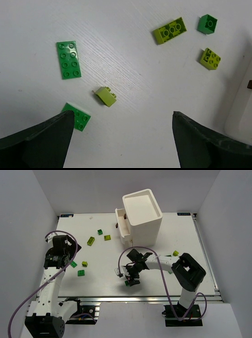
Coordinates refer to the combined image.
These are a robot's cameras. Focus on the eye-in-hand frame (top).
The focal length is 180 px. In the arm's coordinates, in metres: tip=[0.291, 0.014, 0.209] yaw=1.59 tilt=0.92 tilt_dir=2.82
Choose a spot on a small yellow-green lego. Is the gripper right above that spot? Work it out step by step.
Small yellow-green lego: at (105, 96)
Spot straight below the gripper: (82, 100)
Offset right in the picture ≈ 0.033 m
Offset up in the picture ≈ 0.007 m
Picture right, in the arm's axes = (cos(yaw), sin(yaw)) = (cos(1.59), sin(1.59)) = (-0.019, 1.000)
Picture up, in the arm's axes = (-sin(yaw), cos(yaw)) = (-1.000, -0.019)
Move = offset right * picture right + offset up * picture up = 0.033 * (-0.019, 1.000) + 0.007 * (-1.000, -0.019) = (-0.008, 0.033) m
New position = tip + move = (0.291, 0.014) + (-0.008, 0.033) = (0.283, 0.047) m
Length of the move = sqrt((-0.008)^2 + 0.033^2) = 0.034 m
Lined up (within 0.02 m)? 0.034 >= 0.02, so no
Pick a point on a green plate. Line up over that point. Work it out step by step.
Green plate: at (69, 59)
Spot straight below the gripper: (82, 100)
Offset right in the picture ≈ -0.025 m
Offset up in the picture ≈ 0.070 m
Picture right, in the arm's axes = (cos(yaw), sin(yaw)) = (cos(1.59), sin(1.59)) = (-0.019, 1.000)
Picture up, in the arm's axes = (-sin(yaw), cos(yaw)) = (-1.000, -0.019)
Move = offset right * picture right + offset up * picture up = -0.025 * (-0.019, 1.000) + 0.070 * (-1.000, -0.019) = (-0.070, -0.026) m
New position = tip + move = (0.291, 0.014) + (-0.070, -0.026) = (0.221, -0.012) m
Length of the move = sqrt((-0.070)^2 + (-0.026)^2) = 0.075 m
Lined up already (within 0.02 m)? 0.075 >= 0.02, so no
